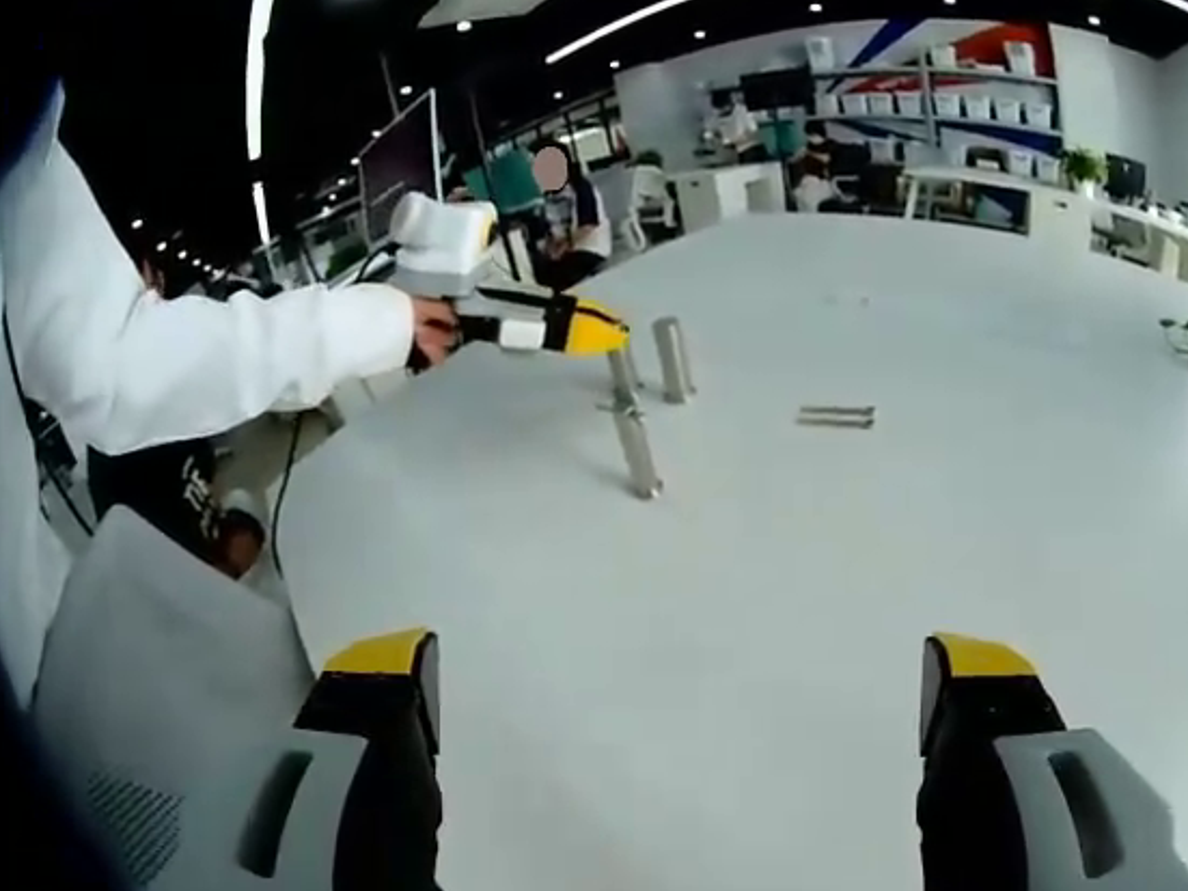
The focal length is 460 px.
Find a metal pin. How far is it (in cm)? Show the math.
Location: (680, 387)
Edge pixels: (666, 317), (681, 402)
Span in pixels = sqrt((681 - 666)**2 + (402 - 317)**2) = 86 px
Physical span ~ 6.7 cm
Distance from the camera = focal length * physical span / span in pixels = 460 * 6.7 / 86 = 35.8 cm
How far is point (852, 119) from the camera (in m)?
3.562
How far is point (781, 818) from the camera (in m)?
0.115
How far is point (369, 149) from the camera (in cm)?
66.2
